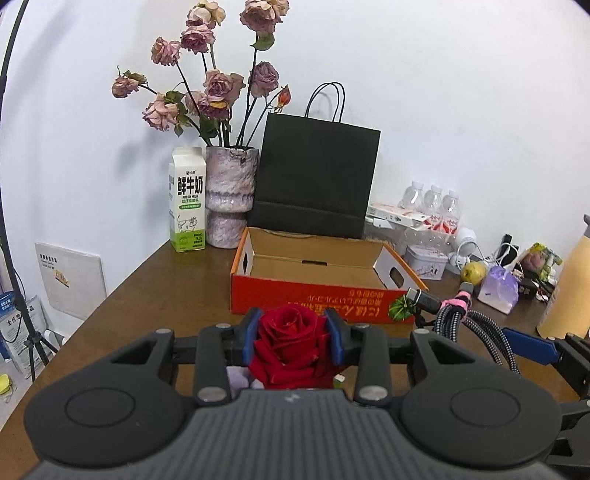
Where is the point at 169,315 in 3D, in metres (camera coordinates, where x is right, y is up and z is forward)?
(-0.193, -0.108, 0.388)

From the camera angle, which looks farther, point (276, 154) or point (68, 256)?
point (68, 256)

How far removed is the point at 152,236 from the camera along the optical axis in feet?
2.52

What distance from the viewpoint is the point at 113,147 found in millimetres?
668

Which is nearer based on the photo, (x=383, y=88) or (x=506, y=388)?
(x=506, y=388)

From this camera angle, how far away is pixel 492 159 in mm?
649

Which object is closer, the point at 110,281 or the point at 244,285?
the point at 244,285

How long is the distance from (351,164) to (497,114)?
0.55m

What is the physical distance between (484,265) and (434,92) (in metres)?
0.51

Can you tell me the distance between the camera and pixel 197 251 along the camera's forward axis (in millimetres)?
617

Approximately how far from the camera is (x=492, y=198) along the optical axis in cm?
69.2

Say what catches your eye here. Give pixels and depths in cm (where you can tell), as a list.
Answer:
- milk carton [186, 206]: 57.0 cm
- black paper bag [317, 192]: 60.1 cm
- cable [467, 321]
- red cardboard box [317, 291]: 41.0 cm
- yellow flask [570, 288]

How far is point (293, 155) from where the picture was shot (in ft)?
1.89

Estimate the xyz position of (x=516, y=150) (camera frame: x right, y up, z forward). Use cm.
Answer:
(72.0, 30.9, 62.8)

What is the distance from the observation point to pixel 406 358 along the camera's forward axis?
93 mm

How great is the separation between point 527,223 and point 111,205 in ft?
4.63

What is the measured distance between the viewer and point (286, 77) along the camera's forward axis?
1.985ft

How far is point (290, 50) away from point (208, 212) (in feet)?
1.54
